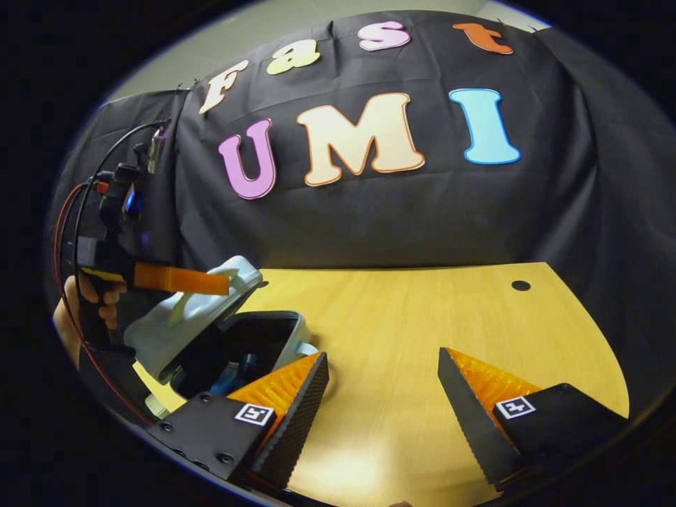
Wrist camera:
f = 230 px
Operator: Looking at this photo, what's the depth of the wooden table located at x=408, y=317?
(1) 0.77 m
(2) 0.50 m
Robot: 2
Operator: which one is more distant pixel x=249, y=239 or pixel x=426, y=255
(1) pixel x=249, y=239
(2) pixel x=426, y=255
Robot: 1
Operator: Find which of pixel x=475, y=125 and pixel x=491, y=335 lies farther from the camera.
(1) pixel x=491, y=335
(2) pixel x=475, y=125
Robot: 2
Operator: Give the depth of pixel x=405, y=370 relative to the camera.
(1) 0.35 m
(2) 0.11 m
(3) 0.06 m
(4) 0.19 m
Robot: 1
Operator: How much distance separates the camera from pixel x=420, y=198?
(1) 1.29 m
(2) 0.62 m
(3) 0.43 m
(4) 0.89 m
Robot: 2
